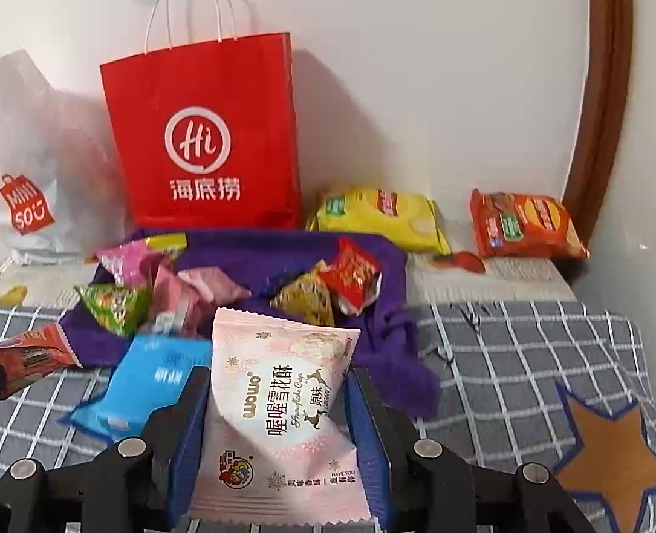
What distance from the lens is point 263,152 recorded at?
1.338 feet

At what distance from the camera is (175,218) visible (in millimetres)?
464

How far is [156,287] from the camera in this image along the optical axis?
33.4 cm

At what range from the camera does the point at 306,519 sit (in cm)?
8.3

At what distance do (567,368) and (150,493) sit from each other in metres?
0.392

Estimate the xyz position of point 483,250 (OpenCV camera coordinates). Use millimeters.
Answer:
(217, -23, 486)

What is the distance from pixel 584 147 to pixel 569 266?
21.8cm

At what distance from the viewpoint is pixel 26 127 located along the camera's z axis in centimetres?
32.3

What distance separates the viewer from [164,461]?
0.220ft

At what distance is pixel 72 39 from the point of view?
38.2 cm

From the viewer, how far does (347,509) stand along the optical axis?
0.278ft

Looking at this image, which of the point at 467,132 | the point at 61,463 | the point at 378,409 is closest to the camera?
the point at 378,409

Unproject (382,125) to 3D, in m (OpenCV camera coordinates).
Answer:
(0.081, -0.199, 0.500)

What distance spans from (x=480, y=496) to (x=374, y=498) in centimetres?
2.5

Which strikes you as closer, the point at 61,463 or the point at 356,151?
the point at 61,463

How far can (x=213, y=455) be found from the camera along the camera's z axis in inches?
3.57

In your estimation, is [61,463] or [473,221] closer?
[61,463]

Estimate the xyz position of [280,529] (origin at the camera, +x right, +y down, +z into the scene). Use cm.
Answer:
(-2.7, 17.6, 20.4)

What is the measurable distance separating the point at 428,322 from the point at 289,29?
0.399 meters

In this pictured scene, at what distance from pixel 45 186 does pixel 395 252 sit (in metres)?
0.456

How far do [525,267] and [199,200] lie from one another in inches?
17.83

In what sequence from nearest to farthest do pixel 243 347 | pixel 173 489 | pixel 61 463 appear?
pixel 173 489, pixel 243 347, pixel 61 463

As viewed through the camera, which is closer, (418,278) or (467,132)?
(418,278)
